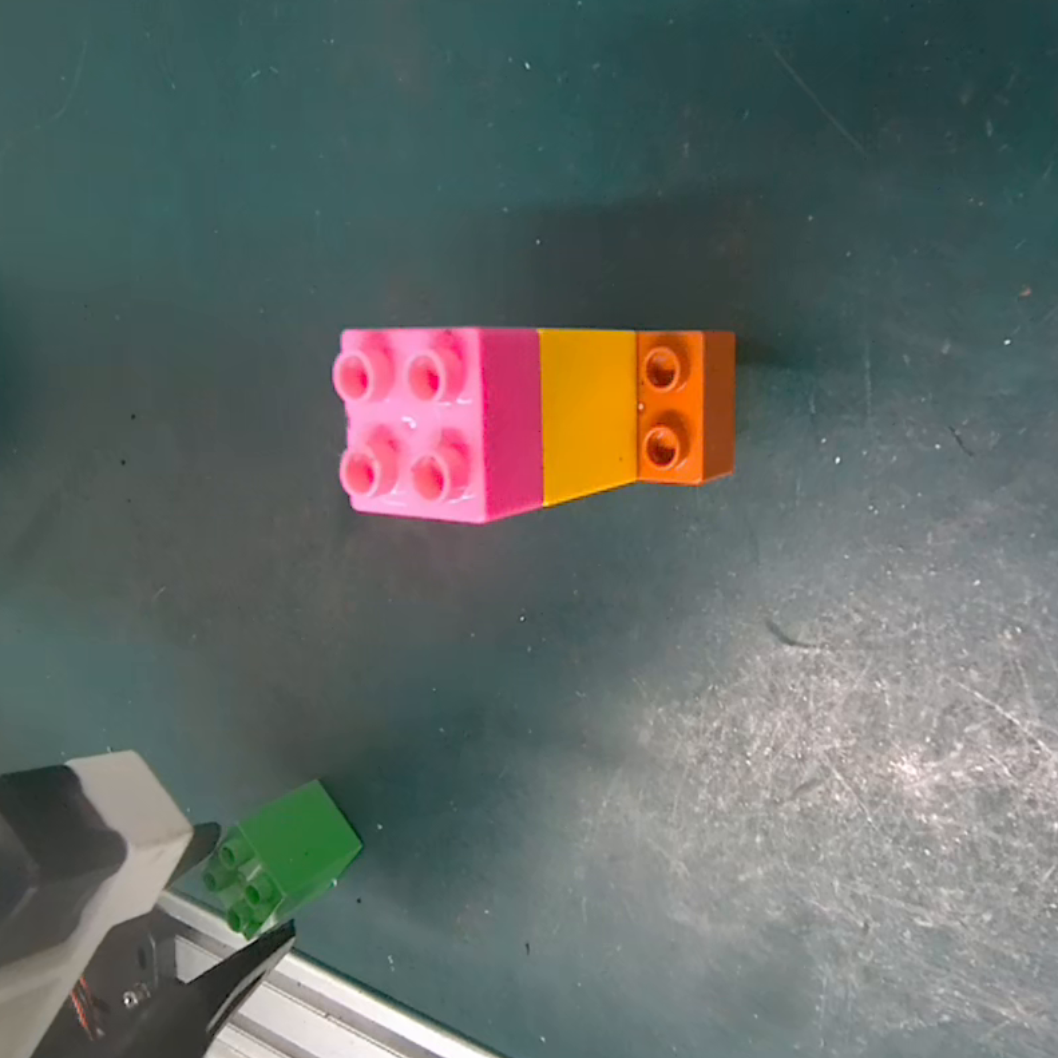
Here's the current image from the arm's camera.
**Question:** From the camera's view, to catch the pink brick located at (436, 395) before it topples sideways into the orange brick located at (686, 361), put the support on its right or left side?
(1) right (2) left
**Answer:** (1) right

**Question:** Reading the picture like a line of English text, which of the orange brick located at (686, 361) or the pink brick located at (436, 395) would you reach first?
(1) the orange brick (2) the pink brick
**Answer:** (2) the pink brick

